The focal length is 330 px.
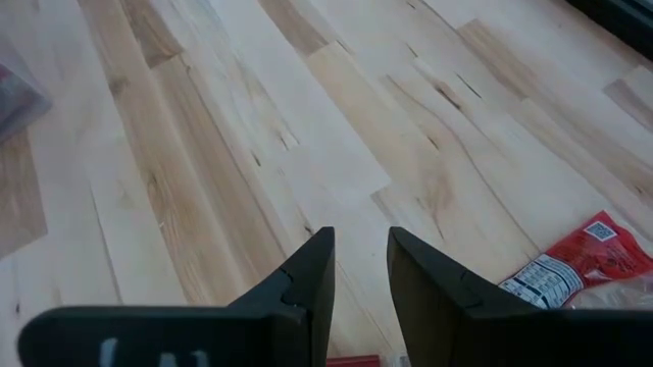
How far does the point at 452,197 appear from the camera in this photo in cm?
24.1

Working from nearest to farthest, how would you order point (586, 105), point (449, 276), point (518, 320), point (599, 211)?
point (518, 320) → point (449, 276) → point (599, 211) → point (586, 105)

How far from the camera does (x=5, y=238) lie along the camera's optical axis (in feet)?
0.906

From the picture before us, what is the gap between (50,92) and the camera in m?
0.338

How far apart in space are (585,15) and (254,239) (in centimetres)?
34.1

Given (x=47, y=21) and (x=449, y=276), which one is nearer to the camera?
(x=449, y=276)

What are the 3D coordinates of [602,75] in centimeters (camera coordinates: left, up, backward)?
(-21.9, 9.0, -26.1)

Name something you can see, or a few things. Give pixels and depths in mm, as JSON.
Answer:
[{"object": "red bag", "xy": [582, 266], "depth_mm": 197}]

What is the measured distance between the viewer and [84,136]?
309 mm

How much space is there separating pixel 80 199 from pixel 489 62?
37.2 centimetres

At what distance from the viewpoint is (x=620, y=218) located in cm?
21.9

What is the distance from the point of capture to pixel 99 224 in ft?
0.884

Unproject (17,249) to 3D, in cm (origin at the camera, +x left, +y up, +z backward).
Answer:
(25.9, -5.2, -27.0)

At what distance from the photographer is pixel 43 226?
0.904 ft

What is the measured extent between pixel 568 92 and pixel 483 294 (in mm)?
273

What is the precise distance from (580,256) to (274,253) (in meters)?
0.199

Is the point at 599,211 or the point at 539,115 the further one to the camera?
the point at 539,115

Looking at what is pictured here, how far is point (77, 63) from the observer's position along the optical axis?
34.9cm
